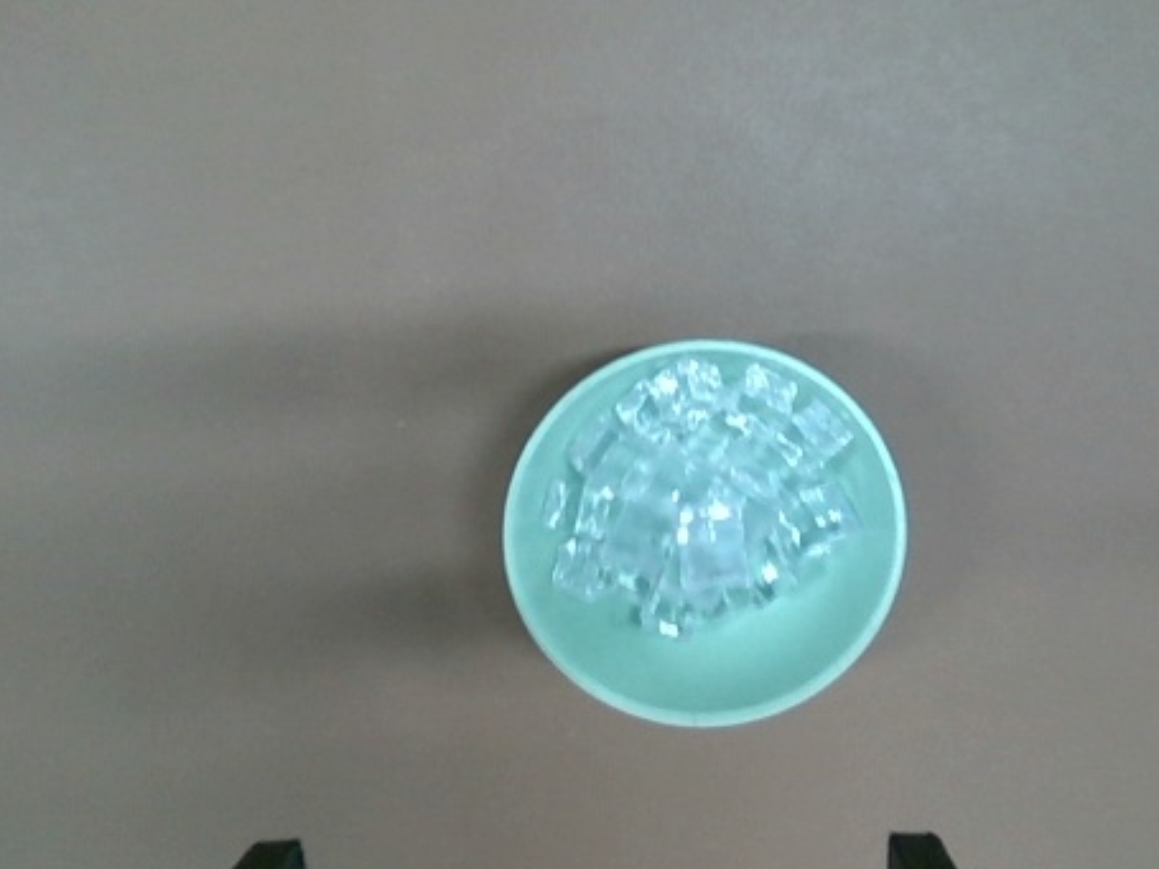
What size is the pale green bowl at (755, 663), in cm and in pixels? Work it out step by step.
Actual size ~ 13.5 cm
Edges: (505, 533), (905, 533)
Size in the image = 905 - 505 = 400 px
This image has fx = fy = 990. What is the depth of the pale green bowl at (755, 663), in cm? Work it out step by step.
Depth = focal length * actual size / size in the image = 990 * 13.5 / 400 = 33.4 cm
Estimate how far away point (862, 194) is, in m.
0.35
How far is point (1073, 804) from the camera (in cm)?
41.7
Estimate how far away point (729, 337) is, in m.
0.37
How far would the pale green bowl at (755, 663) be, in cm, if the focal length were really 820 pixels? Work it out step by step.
Depth = focal length * actual size / size in the image = 820 * 13.5 / 400 = 27.7 cm
